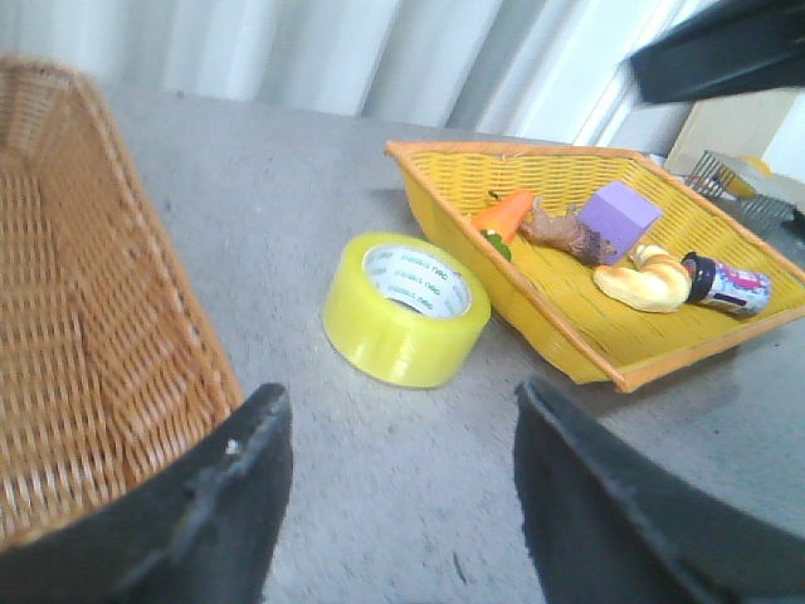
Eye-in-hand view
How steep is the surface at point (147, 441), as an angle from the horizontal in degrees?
58

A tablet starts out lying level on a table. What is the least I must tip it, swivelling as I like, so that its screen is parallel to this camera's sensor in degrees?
53

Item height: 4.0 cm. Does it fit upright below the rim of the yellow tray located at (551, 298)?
yep

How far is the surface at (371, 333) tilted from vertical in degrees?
2

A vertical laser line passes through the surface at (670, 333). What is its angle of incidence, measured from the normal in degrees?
3

